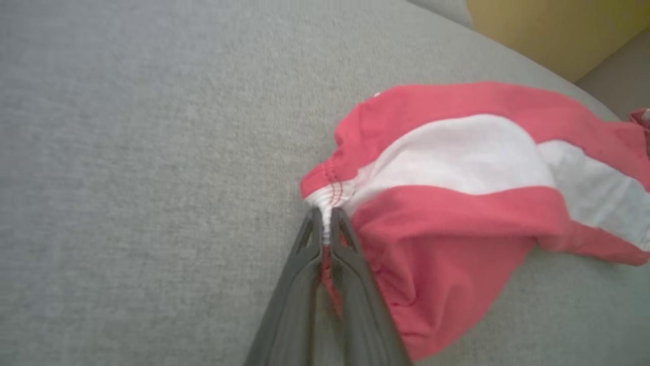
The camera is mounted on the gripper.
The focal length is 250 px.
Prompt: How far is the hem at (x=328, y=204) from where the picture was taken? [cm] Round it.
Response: 10 cm

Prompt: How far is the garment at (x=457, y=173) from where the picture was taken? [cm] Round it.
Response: 10 cm

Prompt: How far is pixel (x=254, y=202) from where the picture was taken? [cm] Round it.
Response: 11 cm

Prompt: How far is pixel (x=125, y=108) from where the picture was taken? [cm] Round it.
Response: 11 cm

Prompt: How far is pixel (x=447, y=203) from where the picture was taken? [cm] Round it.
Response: 9 cm

